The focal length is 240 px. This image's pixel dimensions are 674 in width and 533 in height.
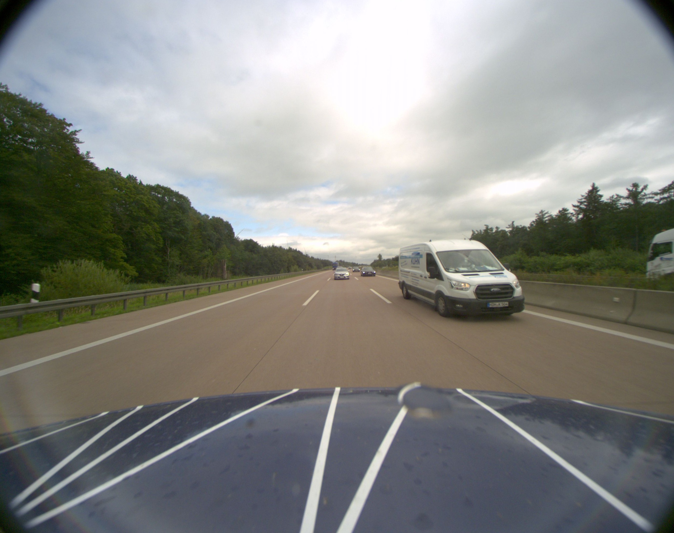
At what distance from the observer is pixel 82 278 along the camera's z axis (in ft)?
50.6

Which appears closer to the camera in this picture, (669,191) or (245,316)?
(245,316)

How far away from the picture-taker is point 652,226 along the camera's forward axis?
200 feet

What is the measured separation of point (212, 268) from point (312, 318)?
250 ft

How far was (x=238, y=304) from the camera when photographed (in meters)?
11.2

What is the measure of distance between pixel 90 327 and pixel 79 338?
5.37 feet

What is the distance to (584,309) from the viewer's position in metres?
6.50

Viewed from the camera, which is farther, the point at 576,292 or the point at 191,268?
the point at 191,268

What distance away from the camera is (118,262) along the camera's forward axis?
28.7 meters

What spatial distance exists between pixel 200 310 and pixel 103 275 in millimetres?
12897

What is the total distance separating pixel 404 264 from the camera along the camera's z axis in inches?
445

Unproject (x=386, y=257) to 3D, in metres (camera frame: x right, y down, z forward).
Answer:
(2.95, -0.71, 14.46)

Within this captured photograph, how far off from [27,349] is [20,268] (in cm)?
2554

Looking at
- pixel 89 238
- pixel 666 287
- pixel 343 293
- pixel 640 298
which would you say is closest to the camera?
pixel 640 298

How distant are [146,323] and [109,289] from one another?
1287cm

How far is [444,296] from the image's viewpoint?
9.58 metres

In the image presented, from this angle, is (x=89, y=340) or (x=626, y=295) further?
(x=89, y=340)

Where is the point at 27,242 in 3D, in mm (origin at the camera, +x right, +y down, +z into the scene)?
(-26754, -2300, 20358)

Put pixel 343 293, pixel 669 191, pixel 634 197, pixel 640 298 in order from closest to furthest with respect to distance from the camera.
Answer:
pixel 640 298 < pixel 343 293 < pixel 669 191 < pixel 634 197

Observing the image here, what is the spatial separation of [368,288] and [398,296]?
5.02m

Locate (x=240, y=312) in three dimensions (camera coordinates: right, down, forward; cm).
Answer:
(-376, 165, 907)

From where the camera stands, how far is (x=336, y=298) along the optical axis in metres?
12.3

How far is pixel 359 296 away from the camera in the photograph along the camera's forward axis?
12.9m
